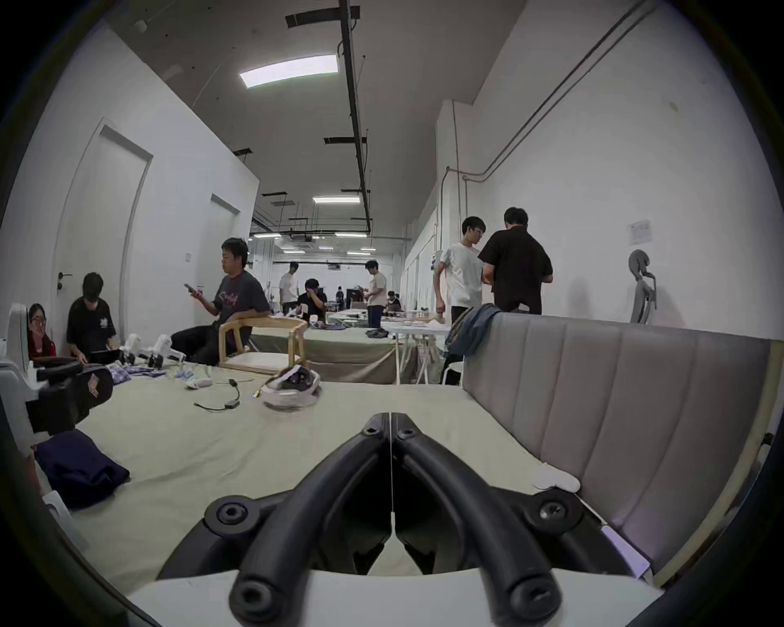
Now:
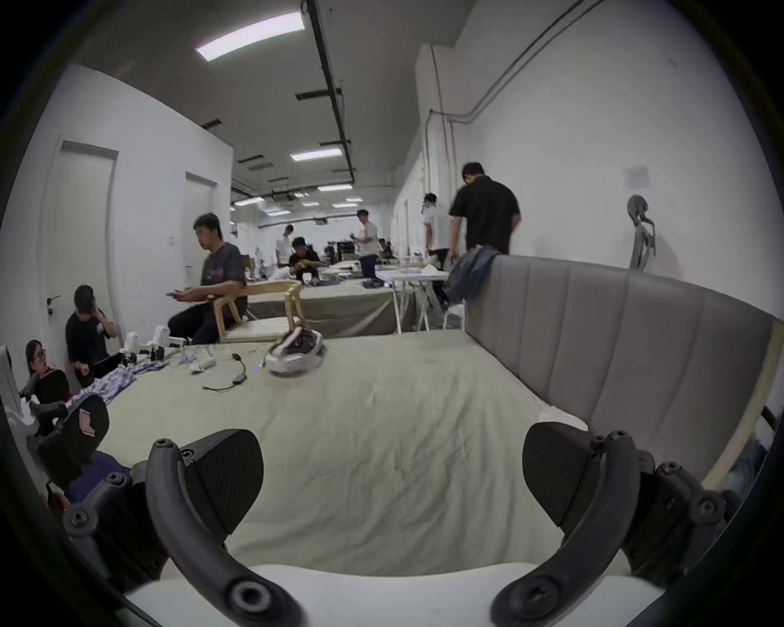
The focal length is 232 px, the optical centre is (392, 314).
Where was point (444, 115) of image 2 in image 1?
[460, 173]
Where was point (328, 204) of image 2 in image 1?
[342, 250]
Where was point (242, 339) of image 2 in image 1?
[241, 367]
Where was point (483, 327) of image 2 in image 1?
[480, 384]
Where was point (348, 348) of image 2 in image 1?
[344, 393]
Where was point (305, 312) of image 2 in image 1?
[307, 352]
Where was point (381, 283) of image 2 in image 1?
[385, 334]
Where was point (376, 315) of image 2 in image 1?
[376, 365]
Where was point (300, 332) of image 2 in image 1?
[299, 370]
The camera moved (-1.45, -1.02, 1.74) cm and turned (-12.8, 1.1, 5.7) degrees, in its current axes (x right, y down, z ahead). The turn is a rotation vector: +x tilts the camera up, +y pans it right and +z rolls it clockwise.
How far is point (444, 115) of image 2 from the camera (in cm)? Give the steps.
Match in image 1: (460, 173)
Lens distortion: too large to triangulate
Estimated depth: about 295.8 cm
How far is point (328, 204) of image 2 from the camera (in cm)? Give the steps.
Match in image 1: (342, 250)
Lens distortion: too large to triangulate
Estimated depth: about 669.6 cm
